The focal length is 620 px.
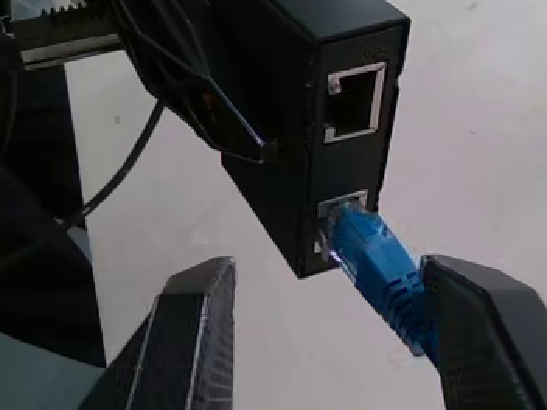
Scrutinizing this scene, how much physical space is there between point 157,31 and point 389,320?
0.076 meters

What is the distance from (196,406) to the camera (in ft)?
0.205

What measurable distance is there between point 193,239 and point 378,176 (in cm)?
18.0

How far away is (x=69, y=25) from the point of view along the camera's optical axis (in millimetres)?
160

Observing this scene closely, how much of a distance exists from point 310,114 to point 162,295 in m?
0.045

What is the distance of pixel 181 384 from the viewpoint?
0.210 ft

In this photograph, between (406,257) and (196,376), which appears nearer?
(196,376)

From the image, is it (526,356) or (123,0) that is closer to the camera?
(526,356)

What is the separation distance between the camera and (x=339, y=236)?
119 millimetres

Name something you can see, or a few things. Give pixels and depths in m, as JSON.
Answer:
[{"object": "small black box", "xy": [300, 90], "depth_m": 0.108}]

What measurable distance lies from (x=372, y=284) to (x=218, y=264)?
0.029 m

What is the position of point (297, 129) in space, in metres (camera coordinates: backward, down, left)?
(-0.112, -0.014, -0.004)

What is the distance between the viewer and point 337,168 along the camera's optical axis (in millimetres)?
116

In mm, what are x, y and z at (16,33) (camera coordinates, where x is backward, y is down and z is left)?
(-156, -43, 64)

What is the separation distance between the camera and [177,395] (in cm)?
6.3

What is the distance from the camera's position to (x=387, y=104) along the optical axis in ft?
0.367

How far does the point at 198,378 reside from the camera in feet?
0.214
